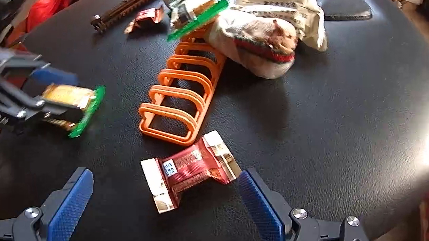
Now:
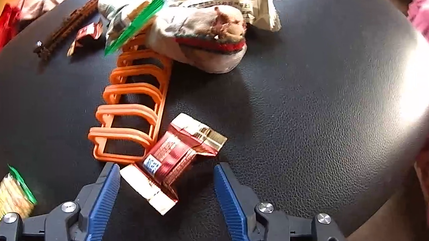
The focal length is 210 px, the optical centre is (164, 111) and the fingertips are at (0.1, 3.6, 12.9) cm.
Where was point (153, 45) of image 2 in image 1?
[212, 41]
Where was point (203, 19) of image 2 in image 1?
[262, 28]
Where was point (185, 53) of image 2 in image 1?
[240, 54]
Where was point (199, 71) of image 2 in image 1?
[249, 72]
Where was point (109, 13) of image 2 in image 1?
[172, 2]
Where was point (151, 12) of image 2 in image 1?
[215, 11]
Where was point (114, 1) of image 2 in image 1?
out of view
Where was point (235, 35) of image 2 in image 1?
[287, 48]
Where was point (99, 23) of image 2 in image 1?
[159, 9]
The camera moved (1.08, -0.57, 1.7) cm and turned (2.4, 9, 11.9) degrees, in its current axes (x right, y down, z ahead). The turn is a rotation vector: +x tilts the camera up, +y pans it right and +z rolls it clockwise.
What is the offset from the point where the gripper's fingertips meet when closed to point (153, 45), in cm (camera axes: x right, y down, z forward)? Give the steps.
In image 1: (212, 41)
Lens distortion: too large to triangulate
Depth ≈ 16.3 cm
Right of the camera ≈ -0.9 cm
Down from the camera ≈ -5.3 cm
Offset = (right, down, depth) − fingertips = (-0.9, -5.3, 16.3) − (0.1, 3.6, 12.9) = (-1.0, -8.9, 3.4) cm
Between the fingers? no
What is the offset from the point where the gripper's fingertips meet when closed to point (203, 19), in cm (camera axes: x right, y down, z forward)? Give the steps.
In image 1: (262, 28)
Lens distortion: too large to triangulate
Depth ≈ 12.4 cm
Right of the camera ≈ 2.5 cm
Down from the camera ≈ -5.9 cm
Offset = (right, down, depth) − fingertips = (2.5, -5.9, 12.4) − (0.1, 3.6, 12.9) = (2.4, -9.5, -0.5) cm
Between the fingers? no
